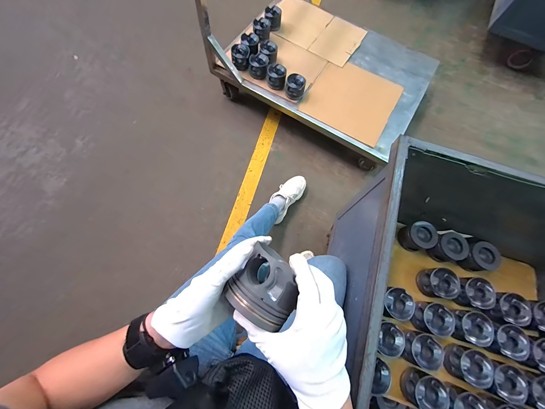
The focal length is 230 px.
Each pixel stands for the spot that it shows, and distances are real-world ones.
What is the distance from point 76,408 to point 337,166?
1200 mm

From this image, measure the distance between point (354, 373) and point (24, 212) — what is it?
1.504 meters

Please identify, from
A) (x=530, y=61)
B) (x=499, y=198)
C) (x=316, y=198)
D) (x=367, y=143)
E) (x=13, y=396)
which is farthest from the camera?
(x=530, y=61)

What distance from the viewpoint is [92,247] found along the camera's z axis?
1102mm

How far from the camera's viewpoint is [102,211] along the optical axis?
3.698ft

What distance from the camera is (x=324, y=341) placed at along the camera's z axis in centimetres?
24.9

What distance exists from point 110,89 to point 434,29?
6.689ft

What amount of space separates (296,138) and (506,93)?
1.214 meters

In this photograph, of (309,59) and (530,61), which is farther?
(530,61)

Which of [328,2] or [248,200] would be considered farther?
[328,2]

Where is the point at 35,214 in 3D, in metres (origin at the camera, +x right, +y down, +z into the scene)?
(-1.092, 0.048, 1.072)

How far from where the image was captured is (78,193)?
1.143 m

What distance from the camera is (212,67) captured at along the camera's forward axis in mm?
1156

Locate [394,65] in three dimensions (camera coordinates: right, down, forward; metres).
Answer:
(0.643, -0.733, 1.232)

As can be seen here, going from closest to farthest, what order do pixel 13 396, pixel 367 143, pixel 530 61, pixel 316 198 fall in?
pixel 13 396, pixel 367 143, pixel 316 198, pixel 530 61

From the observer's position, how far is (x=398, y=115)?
1110mm

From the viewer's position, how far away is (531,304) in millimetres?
678

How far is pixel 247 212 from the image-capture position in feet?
3.694

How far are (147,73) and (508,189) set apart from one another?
1946 millimetres

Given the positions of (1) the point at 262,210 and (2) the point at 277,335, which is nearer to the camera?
(2) the point at 277,335

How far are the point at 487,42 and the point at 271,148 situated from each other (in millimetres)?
1459

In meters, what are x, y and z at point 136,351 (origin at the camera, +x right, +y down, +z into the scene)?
(-0.155, 0.168, 0.266)

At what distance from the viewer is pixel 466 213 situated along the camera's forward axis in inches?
35.21
